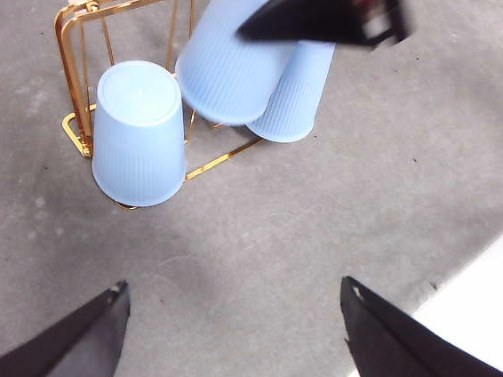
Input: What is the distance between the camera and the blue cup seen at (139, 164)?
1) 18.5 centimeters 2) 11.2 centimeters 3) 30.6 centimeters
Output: 3
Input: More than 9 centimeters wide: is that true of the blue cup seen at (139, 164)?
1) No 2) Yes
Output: 1
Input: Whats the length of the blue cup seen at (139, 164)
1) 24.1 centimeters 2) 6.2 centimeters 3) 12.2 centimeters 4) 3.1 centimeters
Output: 3
